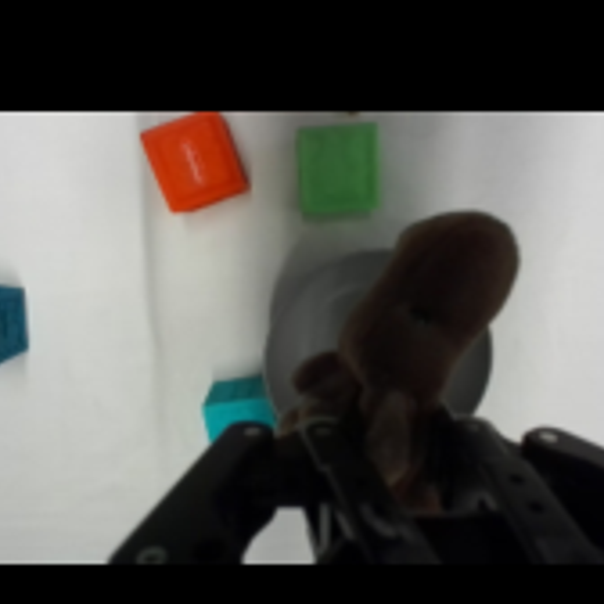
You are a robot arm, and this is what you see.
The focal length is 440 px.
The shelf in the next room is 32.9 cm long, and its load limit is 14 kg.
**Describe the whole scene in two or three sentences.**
A dark gripper holds a brown, soft-looking object above a round grey container on a white surface. Coloured blocks in orange-red, green, turquoise and dark blue are spread around it, with the dark blue one cut off at the left edge.

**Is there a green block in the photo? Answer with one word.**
Yes

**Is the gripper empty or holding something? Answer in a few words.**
Holding a brown object

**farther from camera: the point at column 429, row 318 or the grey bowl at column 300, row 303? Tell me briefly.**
Probably the grey bowl.

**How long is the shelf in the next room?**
The shelf in the next room is 32.9 cm long.

